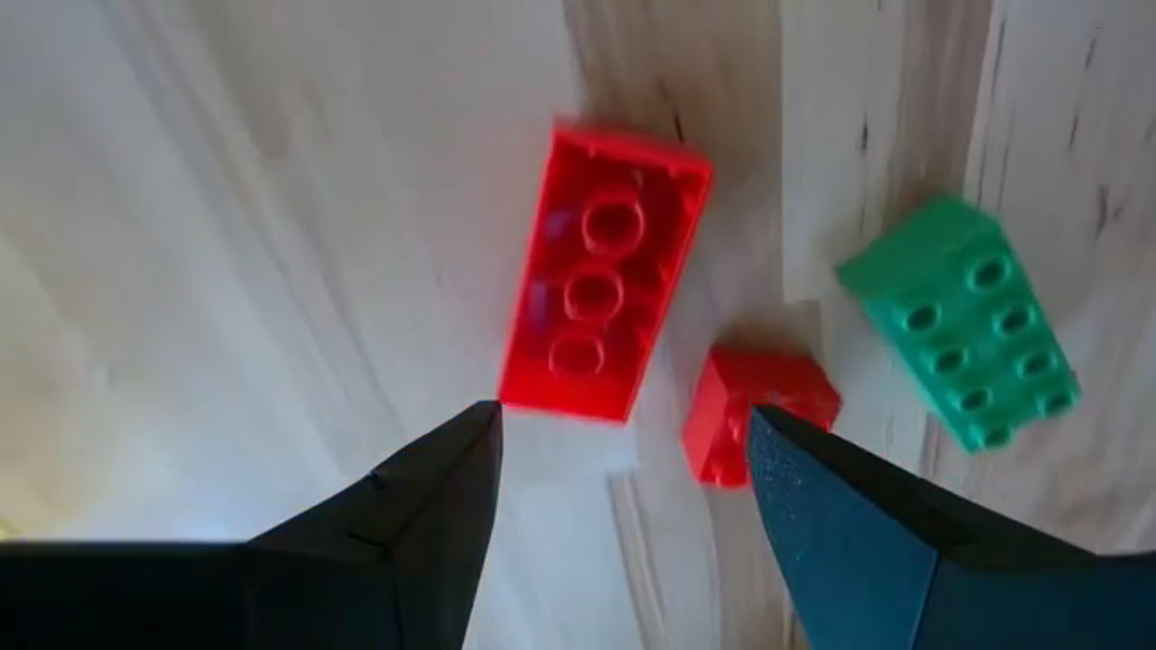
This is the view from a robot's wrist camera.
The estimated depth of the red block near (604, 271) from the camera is 12.1 cm.
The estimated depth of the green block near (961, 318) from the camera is 13.3 cm.
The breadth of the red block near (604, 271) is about 3.1 cm.
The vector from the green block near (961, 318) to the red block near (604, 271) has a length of 8.3 cm.
